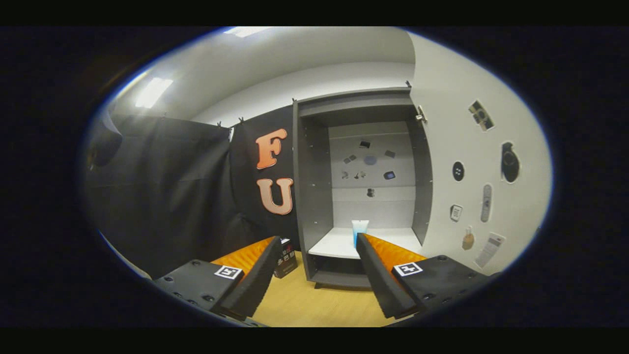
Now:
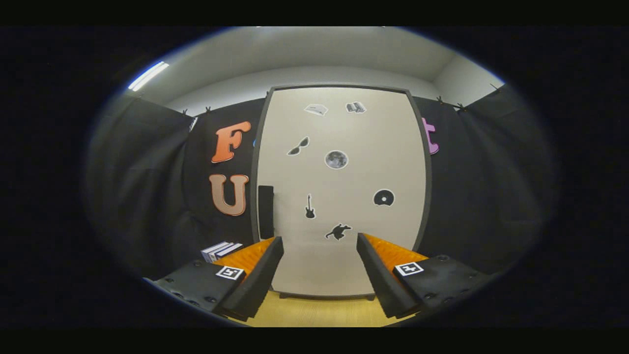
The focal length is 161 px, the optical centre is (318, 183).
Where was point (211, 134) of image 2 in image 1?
[251, 143]
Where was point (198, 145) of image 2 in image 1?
[241, 154]
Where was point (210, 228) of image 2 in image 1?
[260, 227]
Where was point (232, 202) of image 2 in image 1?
[279, 203]
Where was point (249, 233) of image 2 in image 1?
[295, 230]
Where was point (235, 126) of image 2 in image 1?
[272, 133]
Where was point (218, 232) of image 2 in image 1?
[268, 230]
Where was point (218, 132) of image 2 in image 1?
[257, 140]
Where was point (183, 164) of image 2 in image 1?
[228, 173]
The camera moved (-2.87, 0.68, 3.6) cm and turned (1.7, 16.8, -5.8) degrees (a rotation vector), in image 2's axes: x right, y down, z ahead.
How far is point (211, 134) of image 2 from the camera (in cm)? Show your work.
In image 1: (251, 143)
Lens distortion: too large to triangulate
Depth by eye ≈ 96.1 cm
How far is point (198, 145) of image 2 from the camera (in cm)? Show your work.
In image 1: (241, 154)
Lens distortion: too large to triangulate
Depth by eye ≈ 95.4 cm
